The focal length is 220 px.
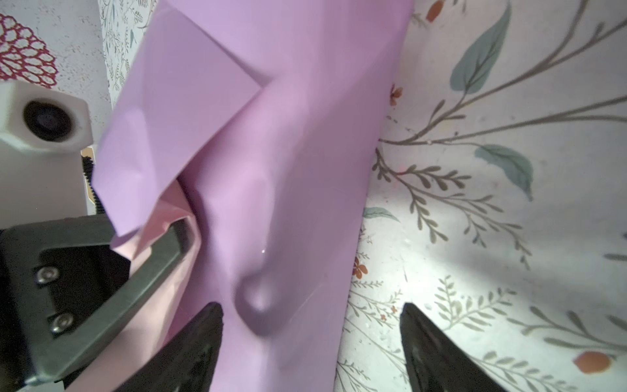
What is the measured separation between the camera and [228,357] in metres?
0.114

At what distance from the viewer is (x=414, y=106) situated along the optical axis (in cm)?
11.4

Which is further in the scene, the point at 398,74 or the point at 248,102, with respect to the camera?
the point at 398,74

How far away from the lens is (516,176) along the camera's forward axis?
9.3 cm

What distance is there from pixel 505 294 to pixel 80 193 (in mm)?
242

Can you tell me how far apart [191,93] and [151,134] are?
19 mm

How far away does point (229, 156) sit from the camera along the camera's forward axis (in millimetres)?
86

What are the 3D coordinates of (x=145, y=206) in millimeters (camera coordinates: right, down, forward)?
(-60, 5, 79)

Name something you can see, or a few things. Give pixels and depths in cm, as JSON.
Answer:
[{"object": "paper", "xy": [288, 136], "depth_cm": 8.3}]

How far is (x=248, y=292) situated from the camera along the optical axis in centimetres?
10.3

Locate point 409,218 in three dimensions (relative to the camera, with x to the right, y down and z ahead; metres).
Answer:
(0.055, 0.014, 0.122)

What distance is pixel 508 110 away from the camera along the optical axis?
0.302ft

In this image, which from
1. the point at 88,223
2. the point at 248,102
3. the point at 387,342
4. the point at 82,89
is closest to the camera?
the point at 248,102

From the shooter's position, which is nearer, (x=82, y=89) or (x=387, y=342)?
(x=387, y=342)

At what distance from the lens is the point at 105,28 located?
0.479 meters

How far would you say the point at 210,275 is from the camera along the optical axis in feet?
0.360

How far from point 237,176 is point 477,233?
11.2 centimetres

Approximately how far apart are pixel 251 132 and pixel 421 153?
3.42 inches
